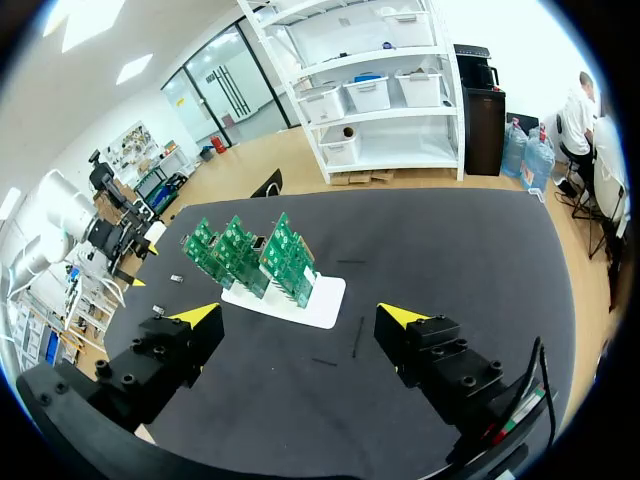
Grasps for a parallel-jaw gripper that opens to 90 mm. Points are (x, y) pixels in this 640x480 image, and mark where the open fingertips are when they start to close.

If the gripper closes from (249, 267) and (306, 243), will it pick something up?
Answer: Yes

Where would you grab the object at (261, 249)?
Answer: [[262, 284], [296, 223]]

